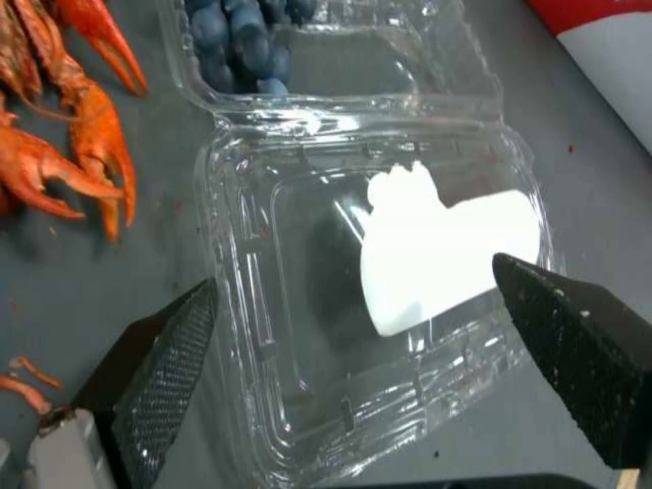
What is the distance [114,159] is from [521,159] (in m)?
0.270

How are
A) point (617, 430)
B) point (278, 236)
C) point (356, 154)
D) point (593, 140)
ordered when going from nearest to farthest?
1. point (617, 430)
2. point (278, 236)
3. point (356, 154)
4. point (593, 140)

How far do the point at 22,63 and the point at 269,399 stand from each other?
0.137m

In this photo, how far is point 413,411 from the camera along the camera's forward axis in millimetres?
149

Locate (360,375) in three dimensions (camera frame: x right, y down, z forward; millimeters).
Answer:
(16, 41, 146)

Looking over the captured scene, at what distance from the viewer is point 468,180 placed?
22.2 cm

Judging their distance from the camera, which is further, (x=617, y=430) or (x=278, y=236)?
(x=278, y=236)

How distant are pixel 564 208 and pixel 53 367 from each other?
0.317 meters

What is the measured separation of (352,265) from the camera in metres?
0.165

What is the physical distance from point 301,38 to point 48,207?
158 mm

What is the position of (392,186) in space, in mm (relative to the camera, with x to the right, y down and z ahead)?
(32, -22, 152)

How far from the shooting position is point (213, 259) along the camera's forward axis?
14.1 centimetres

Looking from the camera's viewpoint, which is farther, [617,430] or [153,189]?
[153,189]

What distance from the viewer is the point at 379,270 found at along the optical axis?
0.438 ft

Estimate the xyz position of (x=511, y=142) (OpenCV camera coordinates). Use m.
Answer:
(0.149, -0.065, 0.260)

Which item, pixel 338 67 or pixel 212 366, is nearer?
pixel 212 366

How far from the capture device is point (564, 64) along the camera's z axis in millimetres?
356

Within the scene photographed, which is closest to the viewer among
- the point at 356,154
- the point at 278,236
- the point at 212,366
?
the point at 212,366

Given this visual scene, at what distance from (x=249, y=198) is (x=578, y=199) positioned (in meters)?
0.267

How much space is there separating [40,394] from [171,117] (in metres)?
0.100

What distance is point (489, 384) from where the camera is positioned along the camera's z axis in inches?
6.67

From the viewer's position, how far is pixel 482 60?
0.956ft

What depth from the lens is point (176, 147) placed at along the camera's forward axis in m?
0.154
